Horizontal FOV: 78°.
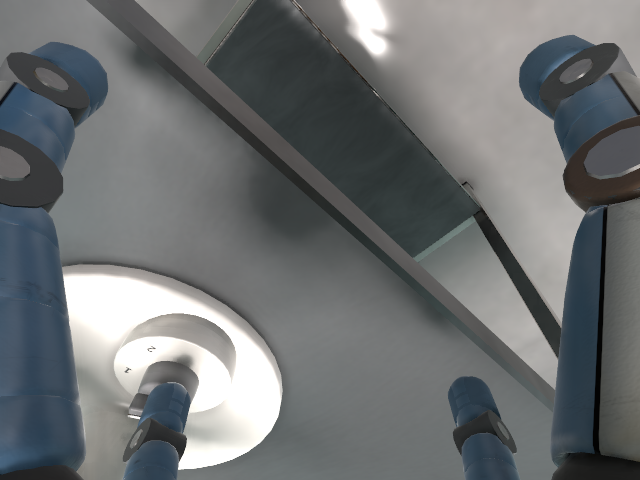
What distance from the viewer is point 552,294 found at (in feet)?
5.581

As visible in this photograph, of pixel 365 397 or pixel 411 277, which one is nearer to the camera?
pixel 411 277

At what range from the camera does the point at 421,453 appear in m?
0.338

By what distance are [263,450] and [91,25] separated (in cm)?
32.8

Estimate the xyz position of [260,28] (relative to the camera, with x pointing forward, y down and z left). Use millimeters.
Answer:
(1010, -537, 151)

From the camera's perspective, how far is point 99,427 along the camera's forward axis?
24.0 cm

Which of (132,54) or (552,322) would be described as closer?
(132,54)

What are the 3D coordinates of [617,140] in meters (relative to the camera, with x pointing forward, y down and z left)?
(0.077, -0.019, -0.057)

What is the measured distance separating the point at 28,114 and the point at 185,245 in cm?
14.6

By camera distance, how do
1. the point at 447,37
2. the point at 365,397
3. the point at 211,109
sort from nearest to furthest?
1. the point at 211,109
2. the point at 365,397
3. the point at 447,37

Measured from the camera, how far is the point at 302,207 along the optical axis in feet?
0.701

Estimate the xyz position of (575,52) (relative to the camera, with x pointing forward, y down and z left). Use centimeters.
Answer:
(11.1, -5.2, -7.1)

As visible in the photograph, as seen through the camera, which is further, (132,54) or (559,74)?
(132,54)

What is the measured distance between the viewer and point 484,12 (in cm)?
115.0

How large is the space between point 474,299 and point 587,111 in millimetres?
1775

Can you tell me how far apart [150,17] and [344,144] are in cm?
100.0

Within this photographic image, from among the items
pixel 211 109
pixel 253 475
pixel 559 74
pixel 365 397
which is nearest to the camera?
pixel 559 74

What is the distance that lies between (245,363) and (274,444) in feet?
0.408

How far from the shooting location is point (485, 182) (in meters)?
1.434

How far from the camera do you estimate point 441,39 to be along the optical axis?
46.90 inches

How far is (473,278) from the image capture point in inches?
65.74

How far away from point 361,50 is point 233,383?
3.876 feet

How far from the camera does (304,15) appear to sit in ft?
3.263
